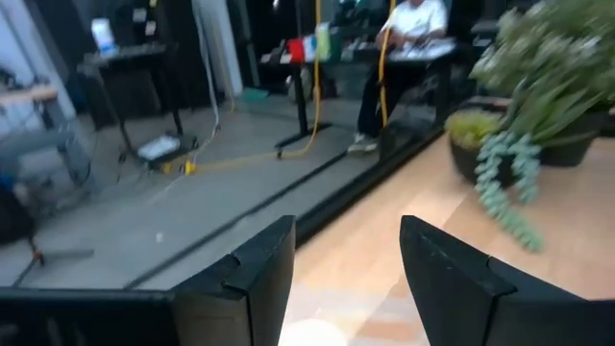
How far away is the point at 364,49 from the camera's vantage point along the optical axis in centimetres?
207.5

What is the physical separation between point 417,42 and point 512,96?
2.154m

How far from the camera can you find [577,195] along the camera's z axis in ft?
1.126

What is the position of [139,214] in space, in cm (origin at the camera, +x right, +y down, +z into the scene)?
(-116.8, 26.2, 211.6)

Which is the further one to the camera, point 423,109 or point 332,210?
point 423,109

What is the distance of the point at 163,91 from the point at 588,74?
4.045 meters

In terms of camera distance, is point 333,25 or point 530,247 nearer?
point 530,247

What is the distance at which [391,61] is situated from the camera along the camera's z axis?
1840mm

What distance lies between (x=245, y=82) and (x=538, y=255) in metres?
4.898

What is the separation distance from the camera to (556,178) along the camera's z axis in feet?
1.246

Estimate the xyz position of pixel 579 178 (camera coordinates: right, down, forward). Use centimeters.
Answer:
(32.7, 0.2, 37.4)

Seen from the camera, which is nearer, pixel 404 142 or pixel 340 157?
pixel 404 142

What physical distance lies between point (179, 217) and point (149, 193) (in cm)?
53.8

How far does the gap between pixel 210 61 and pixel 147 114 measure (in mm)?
1137

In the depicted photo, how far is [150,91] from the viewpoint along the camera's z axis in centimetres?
380.5

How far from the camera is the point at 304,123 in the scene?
3126 millimetres

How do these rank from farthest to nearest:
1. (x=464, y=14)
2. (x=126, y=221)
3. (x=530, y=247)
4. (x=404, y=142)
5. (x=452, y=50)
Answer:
(x=464, y=14) > (x=126, y=221) > (x=452, y=50) > (x=404, y=142) > (x=530, y=247)

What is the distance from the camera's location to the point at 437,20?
93.57 inches

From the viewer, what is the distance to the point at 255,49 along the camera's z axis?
4557 millimetres

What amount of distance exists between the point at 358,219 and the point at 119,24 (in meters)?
3.238

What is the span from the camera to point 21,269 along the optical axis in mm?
1721

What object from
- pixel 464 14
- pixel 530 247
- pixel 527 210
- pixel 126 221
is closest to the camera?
pixel 530 247

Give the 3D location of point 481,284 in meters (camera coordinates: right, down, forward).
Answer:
(0.034, 0.021, 0.061)
